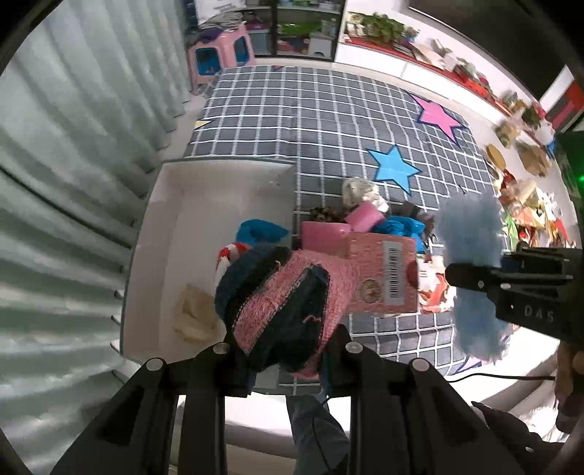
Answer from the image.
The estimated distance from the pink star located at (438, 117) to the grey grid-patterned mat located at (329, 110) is 370 mm.
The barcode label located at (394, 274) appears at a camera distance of 198 mm.
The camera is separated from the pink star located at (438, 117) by 476 mm.
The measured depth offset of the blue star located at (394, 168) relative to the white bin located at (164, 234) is 88 mm.
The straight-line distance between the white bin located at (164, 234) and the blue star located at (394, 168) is 458 mm.
